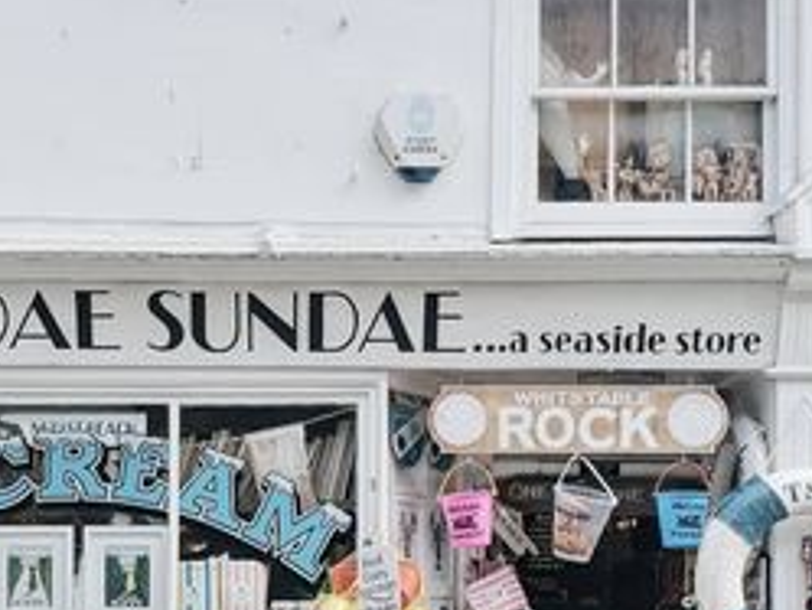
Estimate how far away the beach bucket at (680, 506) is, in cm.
883.6
